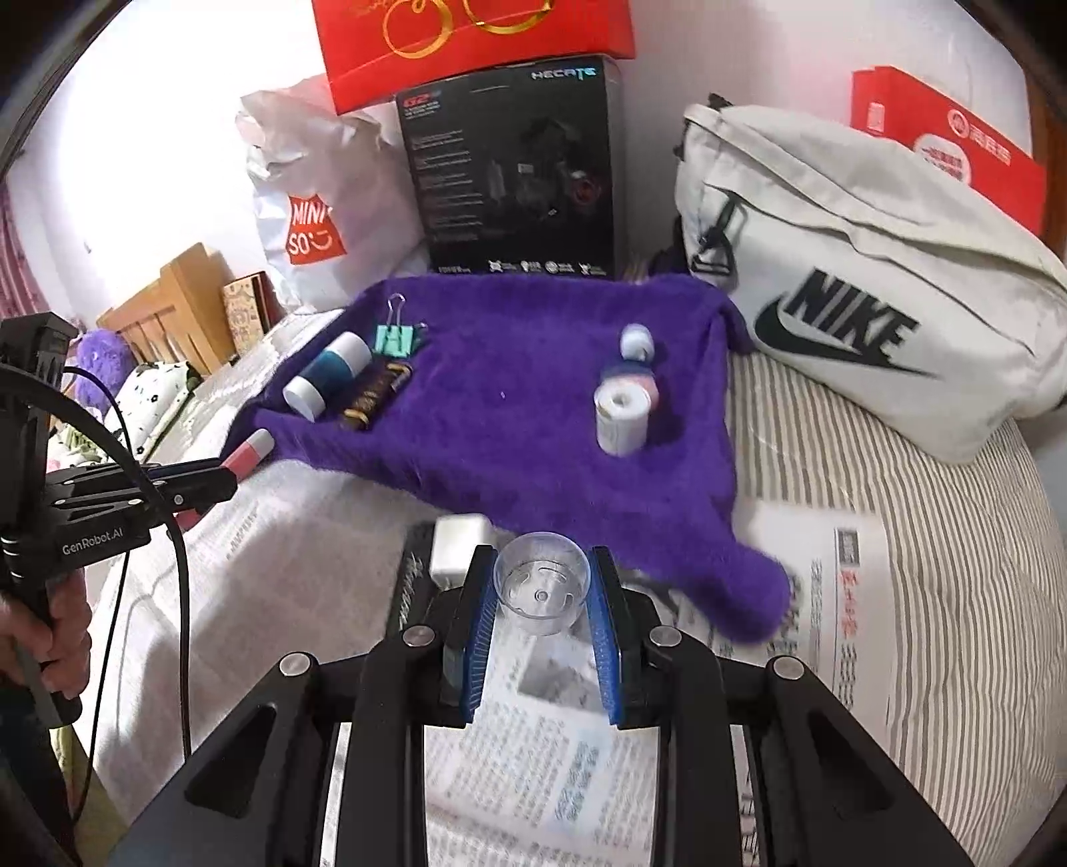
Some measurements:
**Do you know how wide the white roll at (x=624, y=405) is? Give it in metres. No need to be exact.**
0.03

**What's farther from the viewpoint: the newspaper at (x=539, y=783) or the white roll at (x=624, y=405)?**
white roll

**Compute the real length of the white roll at (x=624, y=405). Give it in metres. No need to be exact.**
0.04

